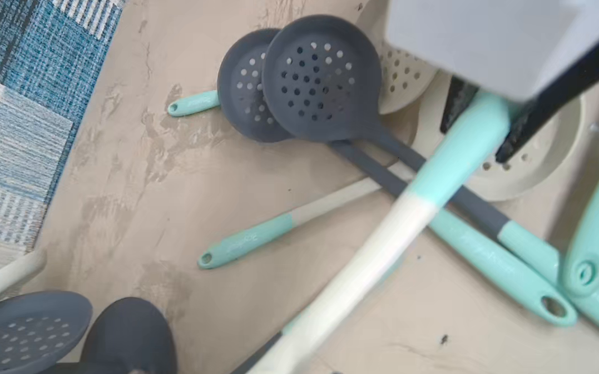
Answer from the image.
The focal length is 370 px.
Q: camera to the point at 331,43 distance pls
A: 337 millimeters
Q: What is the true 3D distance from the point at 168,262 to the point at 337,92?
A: 240 millimeters
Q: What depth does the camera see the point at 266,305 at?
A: 336 millimeters
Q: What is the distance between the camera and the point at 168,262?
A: 391 millimeters
